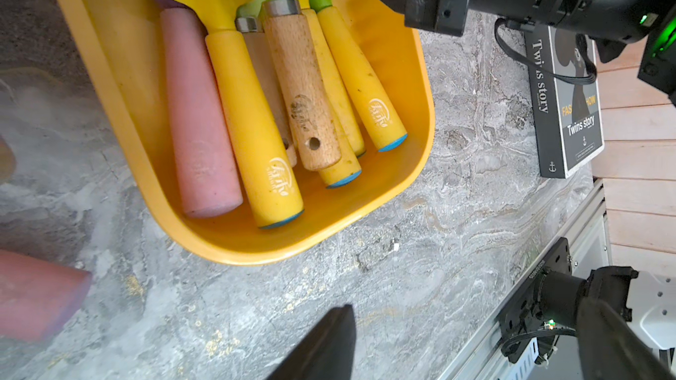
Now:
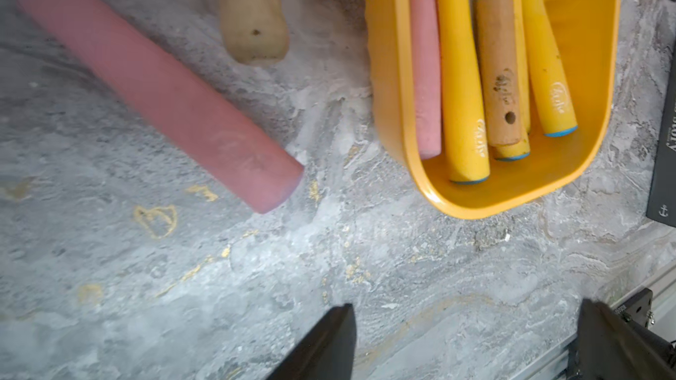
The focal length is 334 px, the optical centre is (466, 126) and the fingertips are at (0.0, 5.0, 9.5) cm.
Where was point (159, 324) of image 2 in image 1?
out of view
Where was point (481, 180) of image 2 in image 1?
[293, 217]
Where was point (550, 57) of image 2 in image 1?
[361, 76]
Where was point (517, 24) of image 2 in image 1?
[319, 50]
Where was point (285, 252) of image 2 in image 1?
[116, 360]
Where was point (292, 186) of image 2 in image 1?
[72, 299]
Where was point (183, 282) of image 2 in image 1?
out of view
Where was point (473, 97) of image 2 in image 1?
[260, 136]
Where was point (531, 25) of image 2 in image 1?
[337, 49]
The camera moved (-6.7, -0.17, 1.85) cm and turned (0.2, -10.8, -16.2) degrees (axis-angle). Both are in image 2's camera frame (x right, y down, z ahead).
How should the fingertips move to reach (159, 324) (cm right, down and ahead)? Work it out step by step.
Match in image 1: out of view, so can't triangulate
Depth by eye ≈ 14.9 cm
Right of the camera ≈ -13.8 cm
Down from the camera ≈ 8.3 cm
Offset = (right, down, depth) − fingertips = (-13.8, 8.3, 14.9) − (0.0, 5.0, 9.5) = (-13.8, 3.3, 5.4) cm
If I closed now, would that point be between the fingertips? no
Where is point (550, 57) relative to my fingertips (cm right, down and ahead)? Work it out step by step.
Match in image 1: (361, 76)
Lens distortion: small
Without the rotation = (361, 76) rotated by (-0.2, 10.8, 16.2) degrees = (443, 61)
Disparity in x = 443 − 550 = -107 px
Pixels from centre = 443 − 466 = -23 px
Depth = (focal length × move right − pixels from centre × move ahead) / disparity = (334 × (-6.7) − (-23) × 1.85) / (-107) = (-2237.8 − (-42.55)) / (-107) = -2195.25 / (-107) = 20.5 cm
Right of the camera ≈ 5.2 cm
Down from the camera ≈ -4.0 cm
Offset = (right, down, depth) − fingertips = (5.2, -4.0, 20.5) − (0.0, 5.0, 9.5) = (5.2, -9.0, 11.0) cm
If I closed now, would that point be between the fingertips? no
